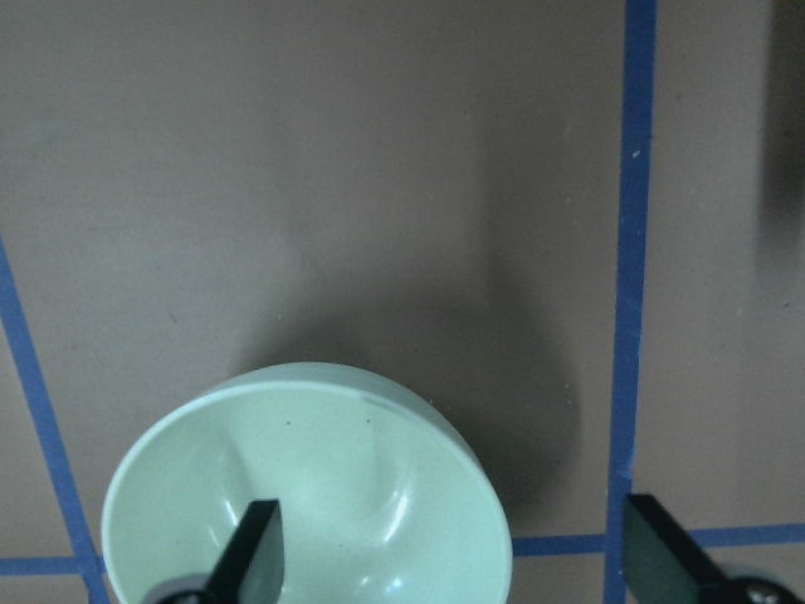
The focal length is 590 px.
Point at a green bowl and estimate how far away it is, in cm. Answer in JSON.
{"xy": [393, 512], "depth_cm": 23.8}
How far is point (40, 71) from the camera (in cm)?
20.1
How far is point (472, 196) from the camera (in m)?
0.208
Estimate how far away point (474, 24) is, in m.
0.191
